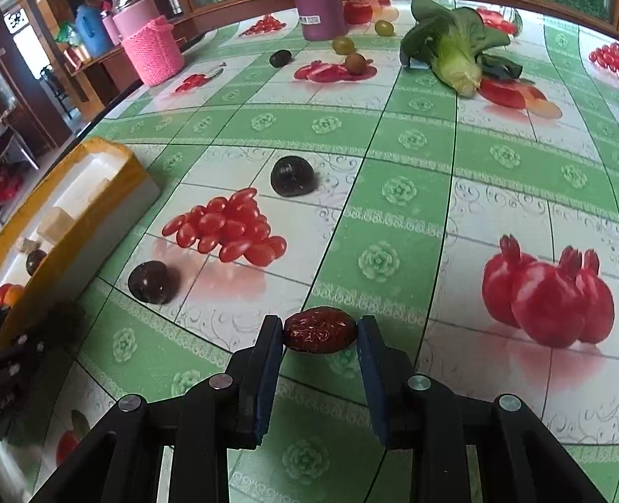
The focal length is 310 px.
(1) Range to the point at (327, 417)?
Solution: about 12 centimeters
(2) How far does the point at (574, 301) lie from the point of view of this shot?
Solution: about 11 centimeters
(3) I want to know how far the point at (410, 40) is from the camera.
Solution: about 22 centimeters
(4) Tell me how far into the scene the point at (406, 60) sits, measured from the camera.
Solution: about 25 centimeters
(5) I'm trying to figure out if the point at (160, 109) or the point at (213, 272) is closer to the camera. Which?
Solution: the point at (213, 272)
